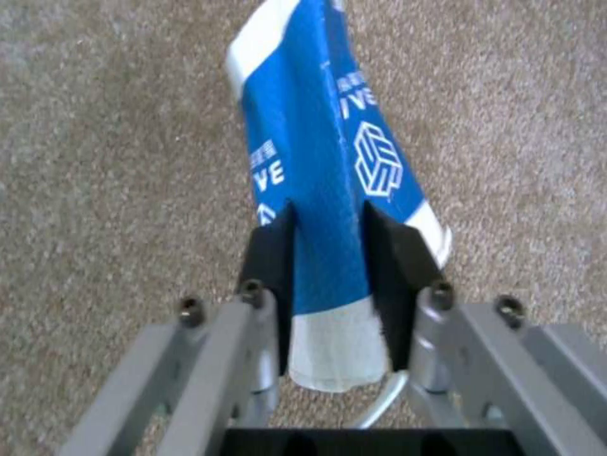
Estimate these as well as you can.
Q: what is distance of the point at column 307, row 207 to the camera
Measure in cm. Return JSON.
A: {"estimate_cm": 12.1}
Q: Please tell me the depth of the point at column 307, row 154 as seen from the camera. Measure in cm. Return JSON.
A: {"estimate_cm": 12.1}
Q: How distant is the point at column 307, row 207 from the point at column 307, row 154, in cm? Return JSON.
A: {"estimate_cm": 1.6}
